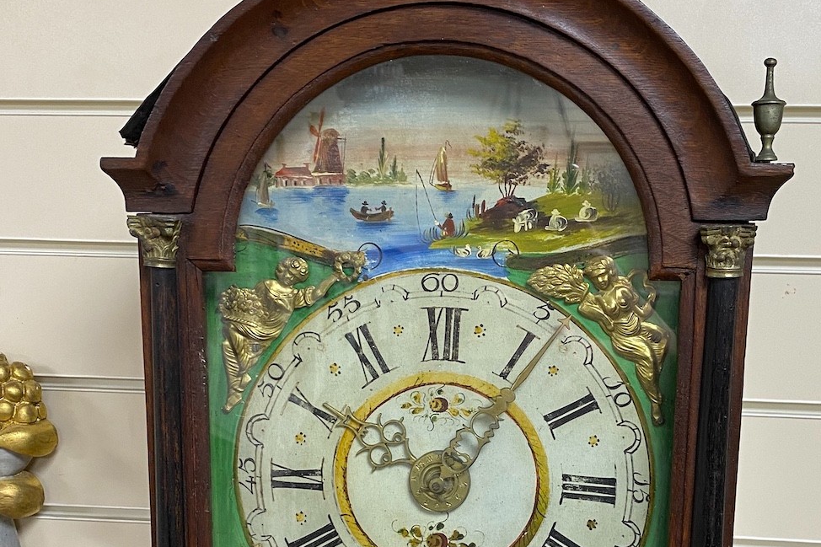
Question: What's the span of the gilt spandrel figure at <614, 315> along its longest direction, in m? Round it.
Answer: approx. 0.11 meters

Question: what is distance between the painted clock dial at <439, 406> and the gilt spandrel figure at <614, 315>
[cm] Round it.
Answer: approx. 12 centimeters

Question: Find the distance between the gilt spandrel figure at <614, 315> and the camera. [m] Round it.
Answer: approx. 0.75 meters

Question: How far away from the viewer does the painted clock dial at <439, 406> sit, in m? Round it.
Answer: approx. 0.77 meters

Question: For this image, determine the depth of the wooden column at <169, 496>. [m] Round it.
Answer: approx. 0.77 meters

